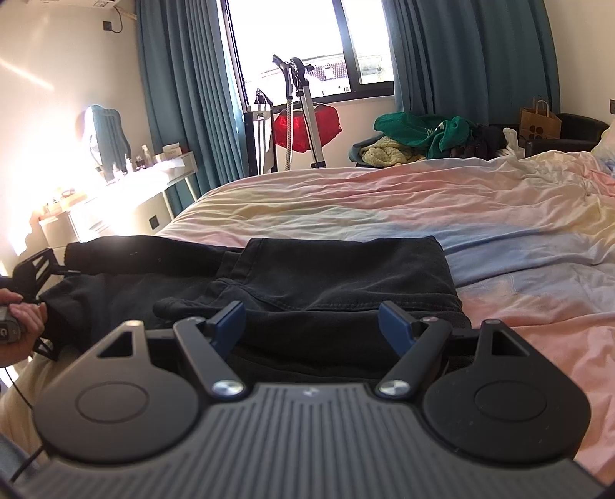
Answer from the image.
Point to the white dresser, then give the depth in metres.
<127, 192>, 1.4 m

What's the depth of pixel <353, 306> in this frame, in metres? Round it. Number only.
0.3

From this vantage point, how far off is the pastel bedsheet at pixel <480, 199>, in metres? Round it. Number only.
0.5

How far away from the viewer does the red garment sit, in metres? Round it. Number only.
1.5

